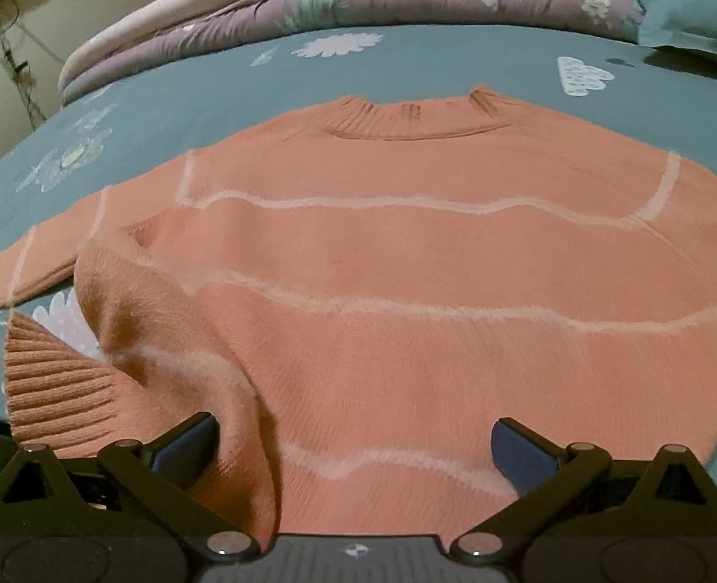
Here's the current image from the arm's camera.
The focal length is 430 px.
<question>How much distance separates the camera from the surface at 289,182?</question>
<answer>322 mm</answer>
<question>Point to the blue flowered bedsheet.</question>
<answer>656,99</answer>
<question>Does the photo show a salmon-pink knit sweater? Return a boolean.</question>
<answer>true</answer>
